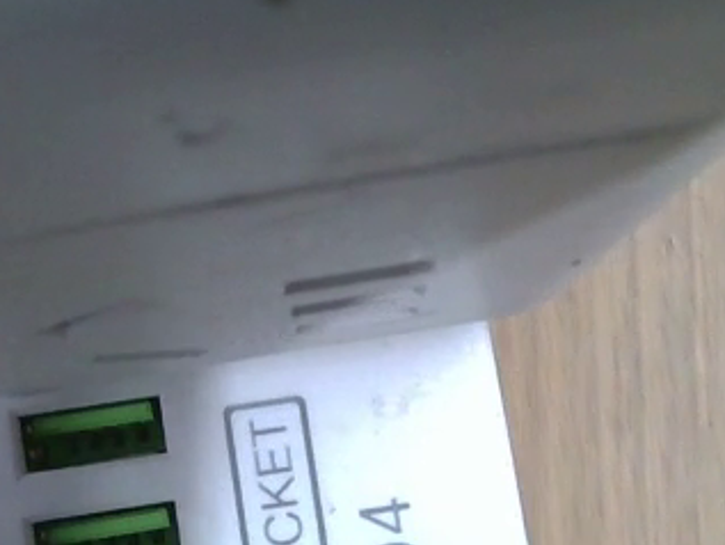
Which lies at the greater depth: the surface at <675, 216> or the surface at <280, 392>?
The surface at <675, 216>, I'd say.
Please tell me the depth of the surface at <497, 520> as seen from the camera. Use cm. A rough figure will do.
Roughly 8 cm.
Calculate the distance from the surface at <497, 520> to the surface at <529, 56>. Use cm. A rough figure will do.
roughly 5 cm
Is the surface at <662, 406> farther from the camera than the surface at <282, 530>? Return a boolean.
true
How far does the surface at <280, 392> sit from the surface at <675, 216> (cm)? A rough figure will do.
The distance is about 6 cm.
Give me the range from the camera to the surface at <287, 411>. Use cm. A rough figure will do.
About 8 cm from the camera.
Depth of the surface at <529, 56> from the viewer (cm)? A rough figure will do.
I'd estimate 4 cm.
